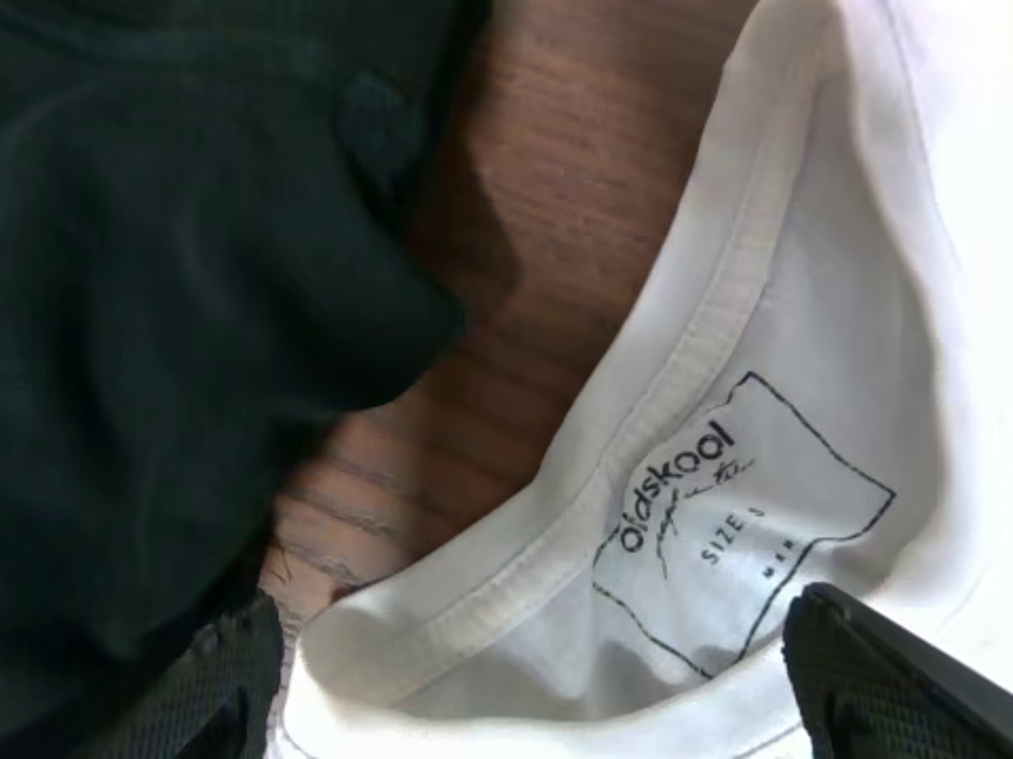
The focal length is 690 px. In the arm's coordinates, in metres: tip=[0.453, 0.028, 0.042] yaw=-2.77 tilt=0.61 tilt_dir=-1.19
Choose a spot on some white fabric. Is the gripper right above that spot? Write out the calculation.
White fabric: at (855, 410)
Where the gripper would land: (532, 579)
Offset right in the image: about 0.067 m
Offset up in the image: about 0.035 m
Image right, in the arm's axes = (cos(yaw), sin(yaw)) = (cos(-2.77), sin(-2.77)) = (-0.932, -0.363)
Image up, in the arm's axes = (-sin(yaw), cos(yaw)) = (0.363, -0.932)
Move = offset right * image right + offset up * image up = 0.067 * (-0.932, -0.363) + 0.035 * (0.363, -0.932) = (-0.050, -0.057) m
Target = tip + move = (0.453, 0.028) + (-0.050, -0.057) = (0.403, -0.029) m
Distance to move = sqrt((-0.050)^2 + (-0.057)^2) = 0.076 m
Lined up (within 0.02 m)? 0.076 >= 0.02, so no
